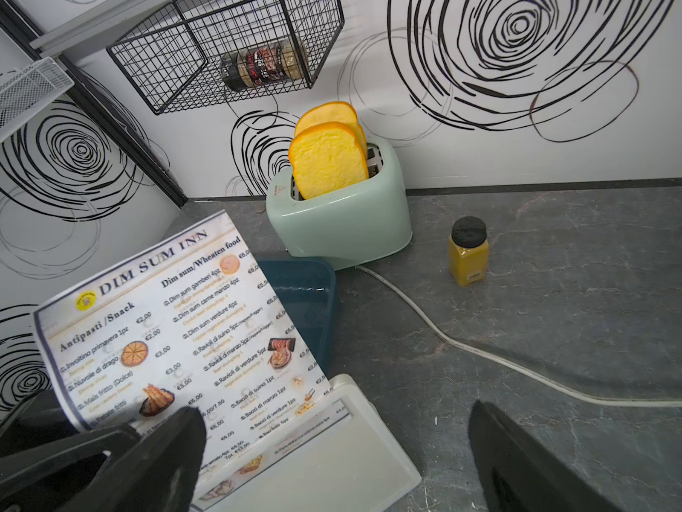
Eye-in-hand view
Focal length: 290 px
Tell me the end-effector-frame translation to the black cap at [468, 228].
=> 17.4 cm right, then 5.4 cm down, then 29.8 cm forward
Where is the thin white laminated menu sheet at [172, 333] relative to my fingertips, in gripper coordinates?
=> 11.3 cm left, then 4.4 cm down, then 8.9 cm forward
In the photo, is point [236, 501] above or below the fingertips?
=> below
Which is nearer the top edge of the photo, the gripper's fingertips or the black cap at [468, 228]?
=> the black cap at [468, 228]
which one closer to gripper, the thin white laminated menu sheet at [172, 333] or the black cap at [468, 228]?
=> thin white laminated menu sheet
